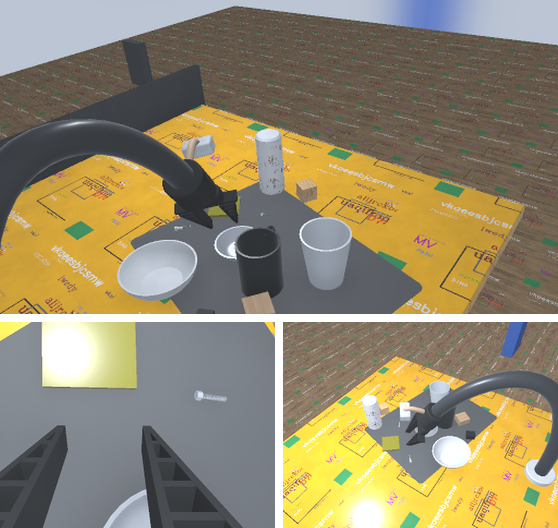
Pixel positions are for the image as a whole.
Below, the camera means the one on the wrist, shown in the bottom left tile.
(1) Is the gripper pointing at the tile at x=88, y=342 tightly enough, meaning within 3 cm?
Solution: no
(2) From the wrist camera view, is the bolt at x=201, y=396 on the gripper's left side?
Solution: no
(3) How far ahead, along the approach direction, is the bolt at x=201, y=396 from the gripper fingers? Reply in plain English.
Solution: In the pointing direction, the distance still to close between the jaws and the bolt at x=201, y=396 is 3.4 cm.
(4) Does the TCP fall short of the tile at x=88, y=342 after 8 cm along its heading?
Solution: no
